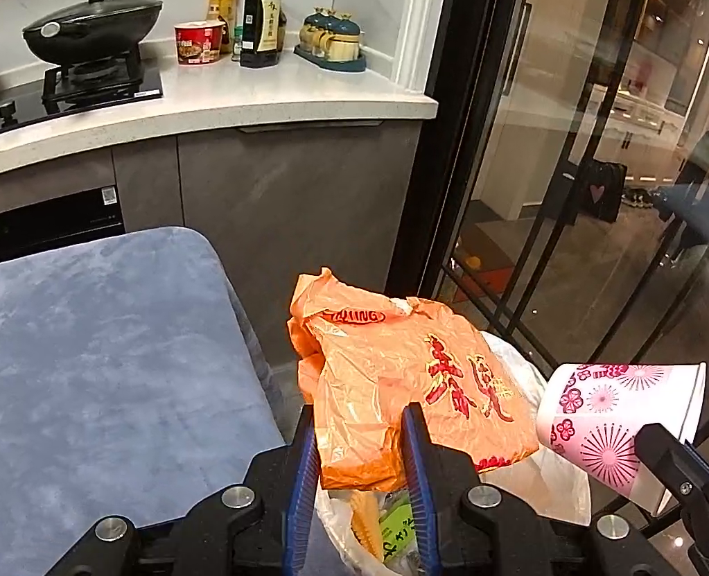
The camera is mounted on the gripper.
1. Give me the range from the camera to the orange bag seen at 407,382. Give it in millimetres.
131 millimeters.
2. From where the camera stands, is the white counter seen at 255,105 or the point at 445,513 closer?
The point at 445,513.
3. Guess how far the point at 231,193 is from the lens. Give it in millimetres.
780 millimeters.
4. How far away from the viewer does the point at 117,393 sit? Give it in millimetres.
306 millimeters.
5. The point at 344,152 closer than 2000 millimeters to the lens?
Yep.
6. I need to know which is nearer the camera, the point at 389,260 or the point at 410,327.
The point at 410,327.
7. Camera-to-point at 371,240 range? Give it in millimetres.
1032 millimeters.
